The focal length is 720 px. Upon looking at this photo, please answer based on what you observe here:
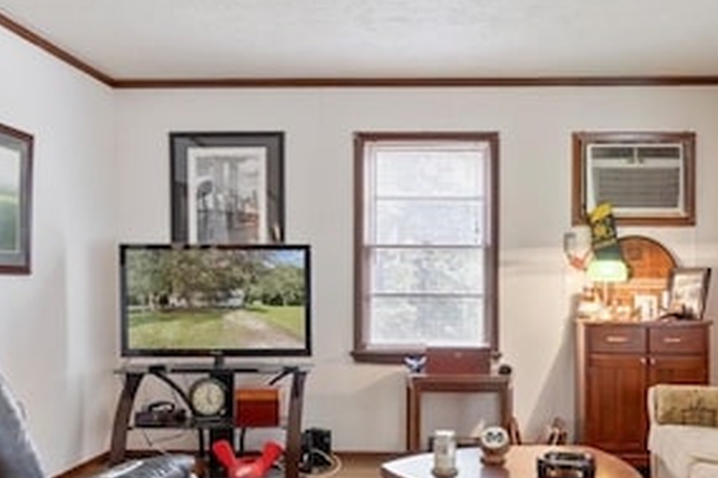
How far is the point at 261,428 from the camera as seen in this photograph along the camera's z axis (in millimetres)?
4532

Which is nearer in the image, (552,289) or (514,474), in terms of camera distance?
(514,474)

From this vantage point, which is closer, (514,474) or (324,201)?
(514,474)

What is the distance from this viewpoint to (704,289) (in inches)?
169

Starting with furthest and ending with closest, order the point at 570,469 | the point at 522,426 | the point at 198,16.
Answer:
the point at 522,426, the point at 198,16, the point at 570,469

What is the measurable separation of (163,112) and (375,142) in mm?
1468

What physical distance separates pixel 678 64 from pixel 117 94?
12.2 ft

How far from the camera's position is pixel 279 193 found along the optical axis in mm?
5008

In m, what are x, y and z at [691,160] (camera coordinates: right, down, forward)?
(2.23, -0.51, 4.72)

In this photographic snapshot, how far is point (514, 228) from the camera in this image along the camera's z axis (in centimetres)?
483

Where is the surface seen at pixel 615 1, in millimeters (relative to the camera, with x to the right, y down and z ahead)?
(1257, -1133, 3546)

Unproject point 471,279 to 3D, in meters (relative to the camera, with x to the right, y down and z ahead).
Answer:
(0.79, 0.29, 4.88)

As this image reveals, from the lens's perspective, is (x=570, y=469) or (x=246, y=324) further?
(x=246, y=324)

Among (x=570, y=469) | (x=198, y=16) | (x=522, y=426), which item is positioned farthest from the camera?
(x=522, y=426)

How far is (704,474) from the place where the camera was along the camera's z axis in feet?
8.78

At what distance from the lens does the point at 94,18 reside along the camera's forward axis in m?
4.04

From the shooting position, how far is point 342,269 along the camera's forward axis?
4951mm

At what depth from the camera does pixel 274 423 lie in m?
4.37

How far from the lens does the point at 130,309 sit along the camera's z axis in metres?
4.61

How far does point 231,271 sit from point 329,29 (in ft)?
5.18

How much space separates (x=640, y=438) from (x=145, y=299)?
317 centimetres

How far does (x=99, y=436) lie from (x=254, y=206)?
6.03 feet

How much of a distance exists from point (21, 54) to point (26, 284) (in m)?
1.24
